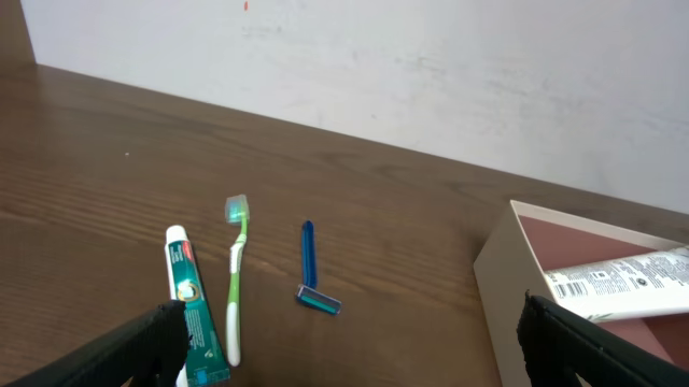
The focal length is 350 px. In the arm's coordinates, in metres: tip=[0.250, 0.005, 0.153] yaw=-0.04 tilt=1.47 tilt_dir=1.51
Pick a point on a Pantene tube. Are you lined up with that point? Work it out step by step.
Pantene tube: pixel (635, 286)
Where the gripper would land if lowered straight down: below the picture
Offset right in the picture ≈ 0.275 m
Offset up in the picture ≈ 0.146 m
Picture right, in the arm's axes = (cos(yaw), sin(yaw)) = (cos(-0.04), sin(-0.04)) = (0.999, -0.040)
Picture up, in the arm's axes = (-sin(yaw), cos(yaw)) = (0.040, 0.999)
Move = offset right × picture right + offset up × picture up = 0.275 × (0.999, -0.040) + 0.146 × (0.040, 0.999) = (0.281, 0.135) m
Goal = tip + move = (0.250, 0.005) + (0.281, 0.135) = (0.531, 0.140) m
Distance to move = √(0.281² + 0.135²) = 0.312 m
Lined up (within 0.02 m)? 0.312 ≥ 0.02, so no
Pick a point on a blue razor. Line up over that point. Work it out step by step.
Blue razor: pixel (312, 299)
Where the gripper would land if lowered straight down: below the picture
Offset right in the picture ≈ 0.008 m
Offset up in the picture ≈ 0.140 m
Picture right, in the arm's axes = (cos(yaw), sin(yaw)) = (cos(-0.04), sin(-0.04)) = (0.999, -0.040)
Picture up, in the arm's axes = (-sin(yaw), cos(yaw)) = (0.040, 0.999)
Move = offset right × picture right + offset up × picture up = 0.008 × (0.999, -0.040) + 0.140 × (0.040, 0.999) = (0.014, 0.140) m
Goal = tip + move = (0.250, 0.005) + (0.014, 0.140) = (0.264, 0.145) m
Distance to move = √(0.014² + 0.140²) = 0.141 m
Lined up before the move (within 0.02 m)? 0.141 ≥ 0.02, so no
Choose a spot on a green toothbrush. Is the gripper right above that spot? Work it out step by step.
Green toothbrush: pixel (235, 205)
Where the gripper would land if lowered straight down: below the picture
Offset right in the picture ≈ -0.085 m
Offset up in the picture ≈ 0.243 m
Picture right, in the arm's axes = (cos(yaw), sin(yaw)) = (cos(-0.04), sin(-0.04)) = (0.999, -0.040)
Picture up, in the arm's axes = (-sin(yaw), cos(yaw)) = (0.040, 0.999)
Move = offset right × picture right + offset up × picture up = -0.085 × (0.999, -0.040) + 0.243 × (0.040, 0.999) = (-0.075, 0.246) m
Goal = tip + move = (0.250, 0.005) + (-0.075, 0.246) = (0.175, 0.251) m
Distance to move = √((-0.075)² + 0.246²) = 0.257 m
Lined up (within 0.02 m)? 0.257 ≥ 0.02, so no
